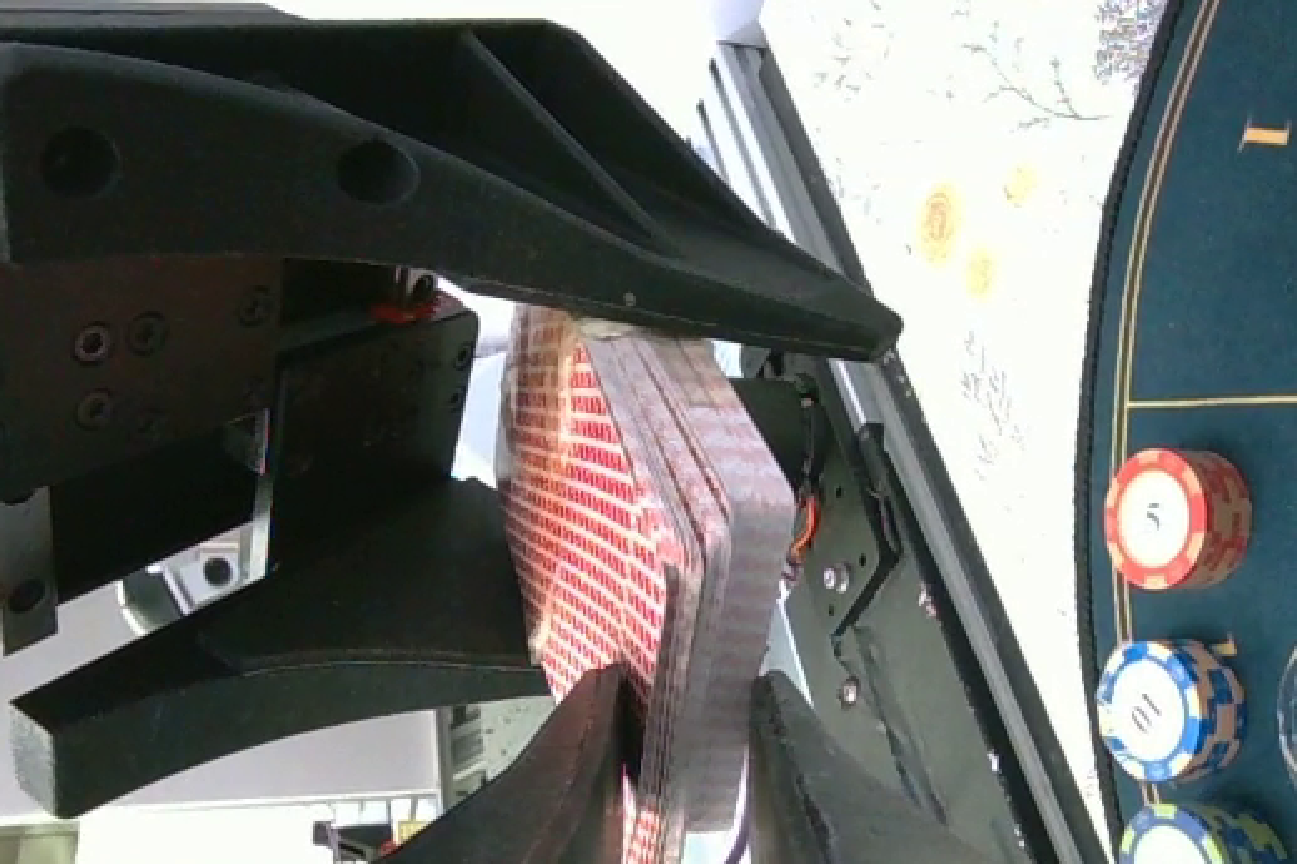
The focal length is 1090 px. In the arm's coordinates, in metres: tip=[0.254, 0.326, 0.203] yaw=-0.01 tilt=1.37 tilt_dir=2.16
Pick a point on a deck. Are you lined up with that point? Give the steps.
Deck: at (639, 502)
Where the gripper would land if lowered straight down: (690, 683)
Error right in the picture ~ 0.018 m (as if seen from straight overhead; perspective puts the point's pixel left of the landing spot)
Error up in the picture ~ 0.022 m
Picture right, in the arm's axes = (cos(yaw), sin(yaw)) = (cos(-0.01), sin(-0.01)) = (1.000, -0.010)
Picture up, in the arm's axes = (-sin(yaw), cos(yaw)) = (0.010, 1.000)
Move = error right * picture right + error up * picture up = 0.018 * (1.000, -0.010) + 0.022 * (0.010, 1.000) = (0.018, 0.022) m
New position = tip + move = (0.254, 0.326) + (0.018, 0.022) = (0.272, 0.348) m
Length of the move = sqrt(0.018**2 + 0.022**2) = 0.028 m
Lined up (within 0.02 m)? 0.028 >= 0.02, so no
